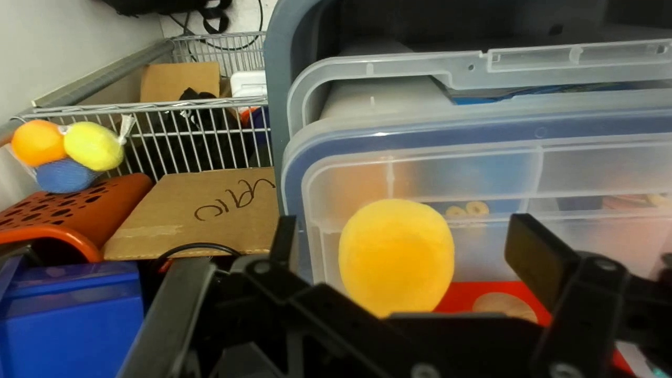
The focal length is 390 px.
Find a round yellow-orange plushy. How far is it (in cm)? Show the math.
Location: (38, 147)
Endpoints: (31, 121), (44, 163)
Span in pixels = sqrt((44 - 31)**2 + (163 - 121)**2) = 44 px
True span ~ 6.7 cm
Distance from the camera = focal length * true span / span in pixels = 390 * 6.7 / 44 = 59.4 cm
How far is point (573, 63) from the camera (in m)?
0.252
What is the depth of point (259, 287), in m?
0.104
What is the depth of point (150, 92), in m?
1.002
